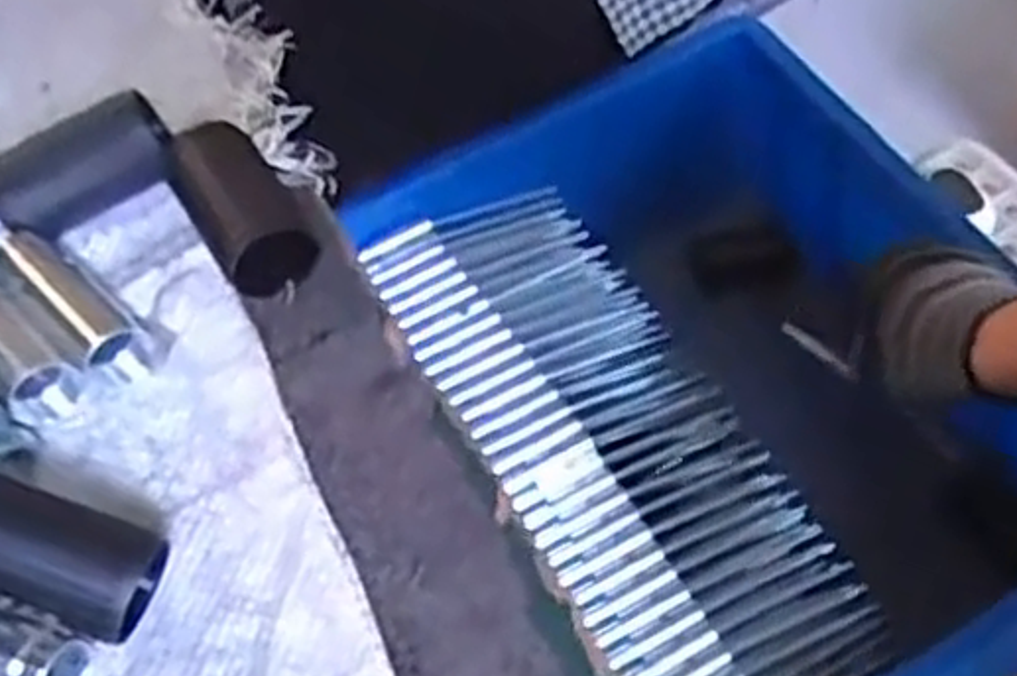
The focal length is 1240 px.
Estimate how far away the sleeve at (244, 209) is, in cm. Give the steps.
Edges: (195, 127), (293, 285)
Physical size ≈ 6.6 cm
Size in the image = √((293 − 195)² + (285 − 127)²) = 186 px
Depth = focal length × physical size ÷ size in the image = 1240 × 6.6 ÷ 186 = 44.0 cm
